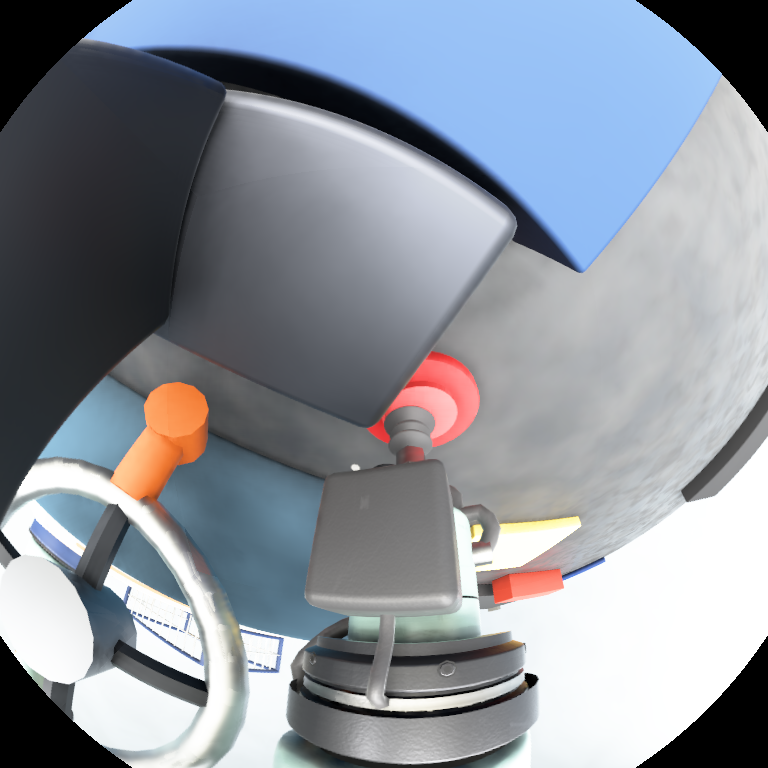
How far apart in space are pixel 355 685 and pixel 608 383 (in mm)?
177

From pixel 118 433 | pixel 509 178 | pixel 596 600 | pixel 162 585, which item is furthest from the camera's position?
pixel 596 600

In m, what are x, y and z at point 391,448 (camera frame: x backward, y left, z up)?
(-0.121, -0.003, -0.029)

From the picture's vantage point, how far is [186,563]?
0.064 m

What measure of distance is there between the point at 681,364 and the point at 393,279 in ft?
0.703

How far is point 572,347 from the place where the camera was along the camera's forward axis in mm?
113

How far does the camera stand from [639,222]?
0.231ft

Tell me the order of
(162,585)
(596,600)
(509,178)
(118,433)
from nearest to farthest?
(509,178) < (162,585) < (118,433) < (596,600)

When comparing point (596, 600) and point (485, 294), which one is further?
point (596, 600)

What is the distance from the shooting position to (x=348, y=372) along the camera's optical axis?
0.217 feet

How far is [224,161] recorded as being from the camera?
0.117 feet

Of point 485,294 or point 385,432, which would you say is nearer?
point 485,294

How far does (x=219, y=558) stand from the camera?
4.20 inches

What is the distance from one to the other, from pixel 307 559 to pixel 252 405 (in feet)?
0.308

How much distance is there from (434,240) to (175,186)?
5.2 cm

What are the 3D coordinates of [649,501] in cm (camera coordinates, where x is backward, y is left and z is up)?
(-24.7, -39.4, -17.4)

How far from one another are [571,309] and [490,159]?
9.0cm

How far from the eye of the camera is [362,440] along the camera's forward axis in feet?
0.512

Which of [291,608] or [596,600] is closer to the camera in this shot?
[291,608]

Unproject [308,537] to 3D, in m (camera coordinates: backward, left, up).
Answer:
(-0.143, 0.045, -0.091)

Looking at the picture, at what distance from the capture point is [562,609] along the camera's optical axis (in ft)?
2.661

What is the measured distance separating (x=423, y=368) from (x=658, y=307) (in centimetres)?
13.9

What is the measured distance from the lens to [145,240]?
3.2 centimetres
